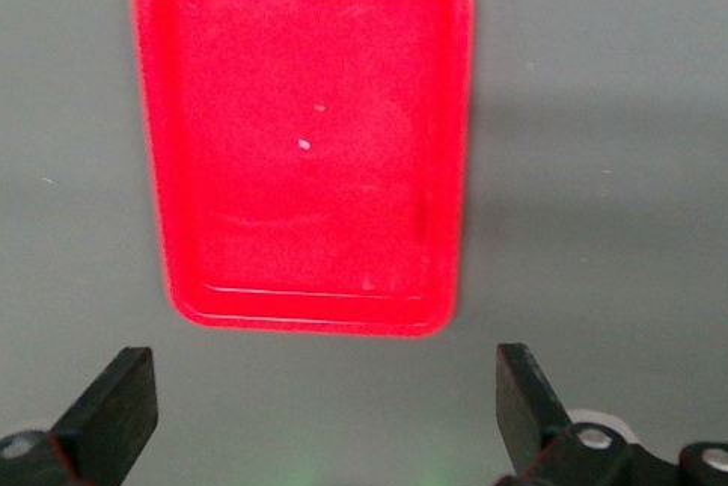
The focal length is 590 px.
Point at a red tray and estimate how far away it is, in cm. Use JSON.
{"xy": [305, 80], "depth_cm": 49.7}
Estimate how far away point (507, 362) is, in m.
0.140
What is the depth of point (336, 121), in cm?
50.6
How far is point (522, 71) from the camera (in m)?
0.481
